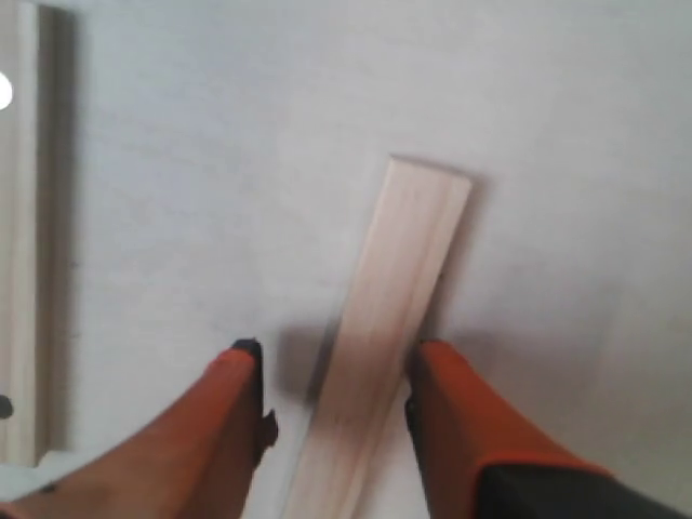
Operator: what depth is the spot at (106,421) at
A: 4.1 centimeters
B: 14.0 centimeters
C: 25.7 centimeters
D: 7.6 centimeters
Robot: B
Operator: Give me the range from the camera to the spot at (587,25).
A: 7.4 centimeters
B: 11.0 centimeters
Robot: B
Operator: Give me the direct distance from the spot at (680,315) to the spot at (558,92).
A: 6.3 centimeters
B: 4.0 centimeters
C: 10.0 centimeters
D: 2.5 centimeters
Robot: A
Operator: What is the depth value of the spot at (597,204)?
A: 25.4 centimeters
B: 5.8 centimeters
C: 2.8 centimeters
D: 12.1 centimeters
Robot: D
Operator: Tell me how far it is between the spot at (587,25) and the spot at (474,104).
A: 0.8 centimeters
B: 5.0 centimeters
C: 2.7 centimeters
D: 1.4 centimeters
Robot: C
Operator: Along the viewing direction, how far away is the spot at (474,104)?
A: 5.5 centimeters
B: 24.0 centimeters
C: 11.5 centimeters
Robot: C
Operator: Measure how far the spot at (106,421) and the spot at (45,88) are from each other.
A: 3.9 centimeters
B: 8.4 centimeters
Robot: B
